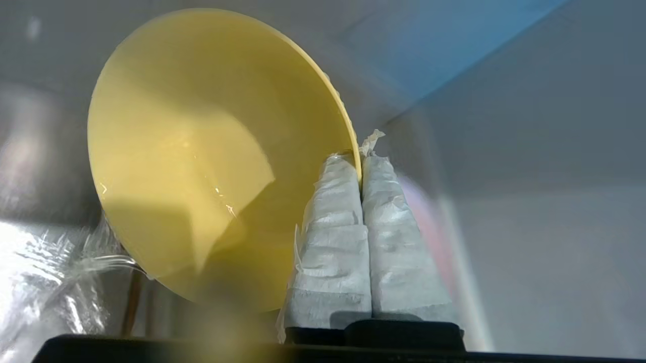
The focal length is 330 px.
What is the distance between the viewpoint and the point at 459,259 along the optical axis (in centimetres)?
33.0

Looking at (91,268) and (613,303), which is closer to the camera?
(613,303)

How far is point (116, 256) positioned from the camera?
1.122 ft

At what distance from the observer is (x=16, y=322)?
0.280m

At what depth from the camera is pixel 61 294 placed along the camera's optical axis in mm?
305

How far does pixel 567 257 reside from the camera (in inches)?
10.48

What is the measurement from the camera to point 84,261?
1.066ft

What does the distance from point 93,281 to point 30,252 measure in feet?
0.194

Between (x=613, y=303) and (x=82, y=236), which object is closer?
(x=613, y=303)

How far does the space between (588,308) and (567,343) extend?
1.24 inches

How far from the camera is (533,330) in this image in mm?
267

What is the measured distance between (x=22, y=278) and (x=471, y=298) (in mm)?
414

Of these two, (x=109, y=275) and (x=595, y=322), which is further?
(x=109, y=275)

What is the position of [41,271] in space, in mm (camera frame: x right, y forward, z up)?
(-265, 301, -84)

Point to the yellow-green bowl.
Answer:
[202,150]

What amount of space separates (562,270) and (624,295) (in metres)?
0.039

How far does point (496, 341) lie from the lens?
285 millimetres

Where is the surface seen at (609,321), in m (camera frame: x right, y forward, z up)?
(0.207, 0.233, -0.101)
